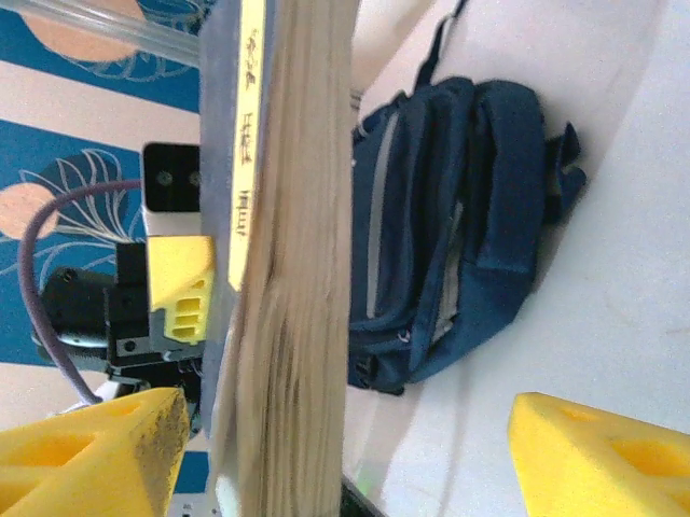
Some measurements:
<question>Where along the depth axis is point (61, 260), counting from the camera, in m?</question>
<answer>Approx. 0.744 meters</answer>
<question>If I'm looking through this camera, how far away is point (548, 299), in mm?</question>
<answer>Approx. 313 millimeters</answer>
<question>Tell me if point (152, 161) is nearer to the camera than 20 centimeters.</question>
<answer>No</answer>
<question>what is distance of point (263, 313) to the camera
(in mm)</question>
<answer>Approx. 100 millimeters</answer>
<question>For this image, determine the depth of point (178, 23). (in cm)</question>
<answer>Approx. 80.7 centimeters</answer>
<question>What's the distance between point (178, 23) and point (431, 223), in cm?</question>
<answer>Approx. 72.9 centimeters</answer>
